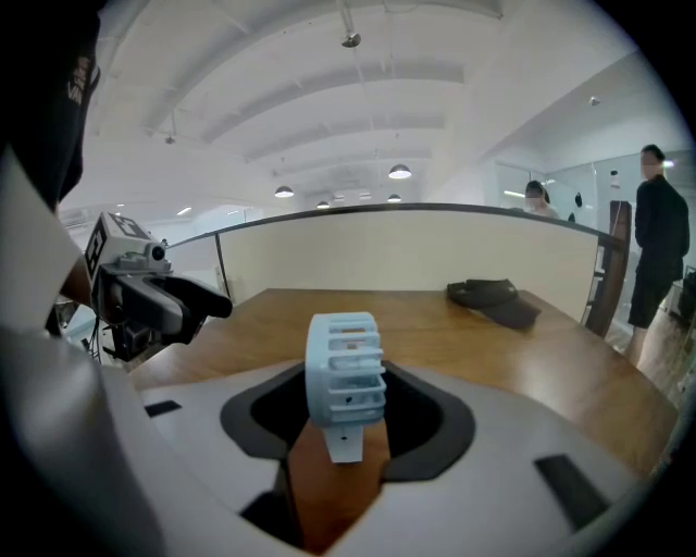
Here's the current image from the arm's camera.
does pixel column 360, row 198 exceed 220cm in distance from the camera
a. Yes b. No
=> a.
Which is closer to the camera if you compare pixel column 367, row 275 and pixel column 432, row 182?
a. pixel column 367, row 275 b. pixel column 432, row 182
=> a.
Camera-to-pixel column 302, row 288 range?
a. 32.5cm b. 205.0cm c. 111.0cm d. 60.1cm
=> d.
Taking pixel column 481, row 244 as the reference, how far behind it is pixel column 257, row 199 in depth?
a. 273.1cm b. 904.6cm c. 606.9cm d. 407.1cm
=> d.
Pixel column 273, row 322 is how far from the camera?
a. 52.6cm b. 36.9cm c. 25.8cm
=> b.
